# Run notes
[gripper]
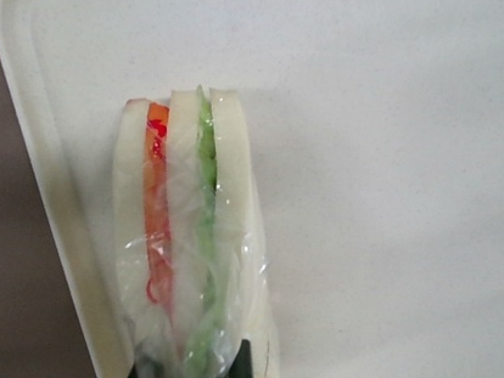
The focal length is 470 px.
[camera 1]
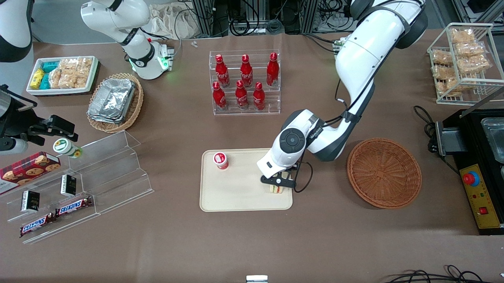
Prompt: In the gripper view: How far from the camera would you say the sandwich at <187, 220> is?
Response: 141 mm

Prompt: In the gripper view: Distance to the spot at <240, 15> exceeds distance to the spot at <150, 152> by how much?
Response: 48 mm

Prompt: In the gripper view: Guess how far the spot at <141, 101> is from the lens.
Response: 179 mm

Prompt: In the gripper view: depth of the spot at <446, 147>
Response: 220 mm

